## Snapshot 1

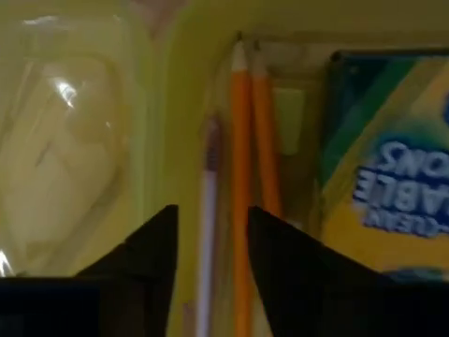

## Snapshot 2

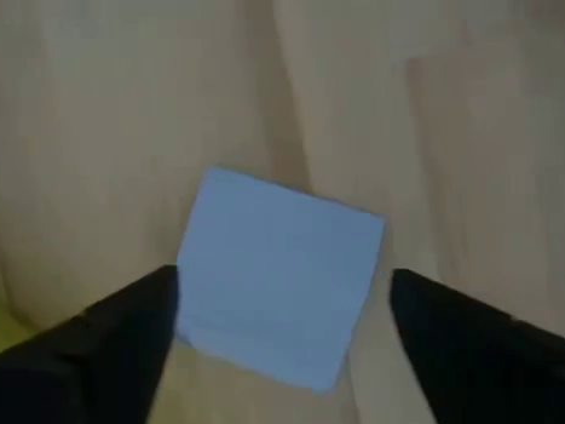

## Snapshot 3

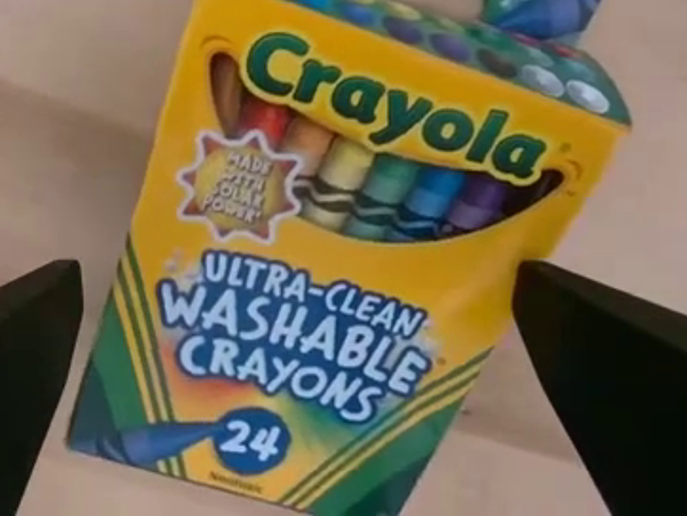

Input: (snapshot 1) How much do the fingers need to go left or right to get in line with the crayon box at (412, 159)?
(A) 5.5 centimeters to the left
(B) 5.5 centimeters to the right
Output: B
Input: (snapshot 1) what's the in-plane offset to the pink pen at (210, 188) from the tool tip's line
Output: 0.2 centimeters to the left; 0.5 centimeters up
